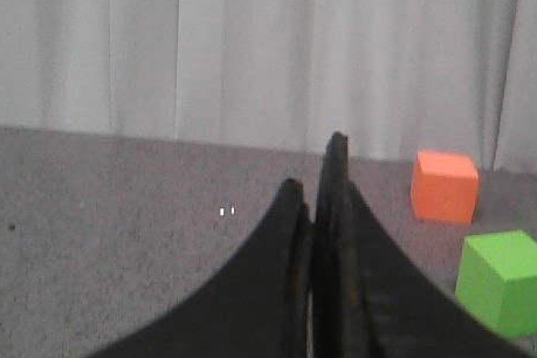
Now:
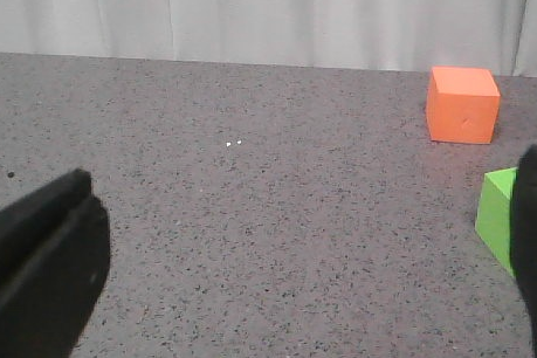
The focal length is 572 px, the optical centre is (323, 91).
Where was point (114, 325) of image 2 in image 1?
out of view
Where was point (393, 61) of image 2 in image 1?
[381, 149]
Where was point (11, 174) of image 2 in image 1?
[12, 227]
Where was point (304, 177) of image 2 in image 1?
hidden
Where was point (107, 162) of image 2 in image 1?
[104, 221]
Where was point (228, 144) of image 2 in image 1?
[222, 212]
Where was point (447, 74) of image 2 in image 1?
[430, 158]
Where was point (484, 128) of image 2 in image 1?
[465, 208]
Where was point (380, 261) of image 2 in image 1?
hidden
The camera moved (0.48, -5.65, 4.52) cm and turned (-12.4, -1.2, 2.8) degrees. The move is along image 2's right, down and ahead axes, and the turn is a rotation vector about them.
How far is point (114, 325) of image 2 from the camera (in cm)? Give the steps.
In image 1: out of view, so can't triangulate
Estimated depth ≈ 40.5 cm
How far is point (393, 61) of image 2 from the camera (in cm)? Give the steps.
In image 1: (381, 149)
Lens distortion: small
With the camera's turn undone = (381, 149) rotated by (12.4, 1.2, -2.8) degrees = (393, 22)
Shift in y = 22 - 61 = -39 px
Pixels from centre = 22 - 91 = -69 px
Depth = (focal length * move down - pixels from centre * move ahead) / shift = (572 * (-5.65) - (-69) * 4.52) / (-39) = (-3231.8 - (-311.88)) / (-39) = -2919.92 / (-39) = 74.9 cm
